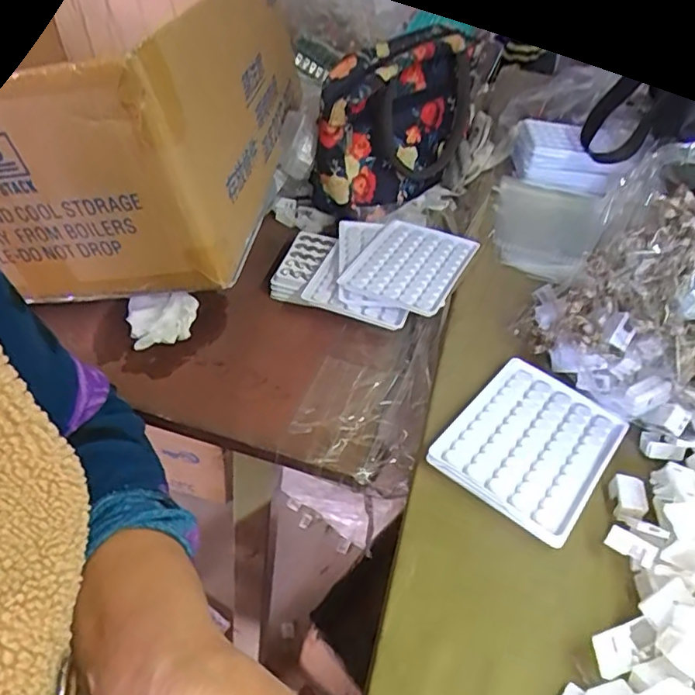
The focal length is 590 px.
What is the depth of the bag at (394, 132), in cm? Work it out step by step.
Edge pixels: (396, 36), (395, 205)
Actual size ≈ 18.6 cm
Size in the image = √((396 - 395)² + (205 - 36)²) = 169 px
Depth = focal length × actual size / size in the image = 590 × 18.6 / 169 = 64.9 cm
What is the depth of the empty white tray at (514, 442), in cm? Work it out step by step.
Edge pixels: (465, 406), (593, 491)
Actual size ≈ 10.4 cm
Size in the image = √((593 - 465)² + (491 - 406)²) = 154 px
Depth = focal length × actual size / size in the image = 590 × 10.4 / 154 = 39.8 cm
